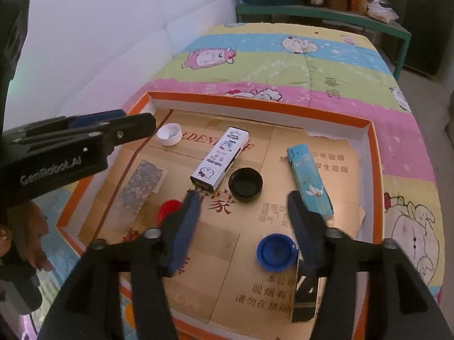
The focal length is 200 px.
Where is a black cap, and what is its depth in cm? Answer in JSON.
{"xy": [246, 183], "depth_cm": 17.3}
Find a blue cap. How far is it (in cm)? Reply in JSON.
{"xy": [276, 251], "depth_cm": 13.6}
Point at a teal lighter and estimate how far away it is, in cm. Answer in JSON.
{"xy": [310, 183], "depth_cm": 16.5}
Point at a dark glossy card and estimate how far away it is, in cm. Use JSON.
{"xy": [305, 292], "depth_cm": 10.5}
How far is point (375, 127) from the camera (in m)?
0.224
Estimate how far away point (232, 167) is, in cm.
19.8
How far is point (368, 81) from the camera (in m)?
0.296
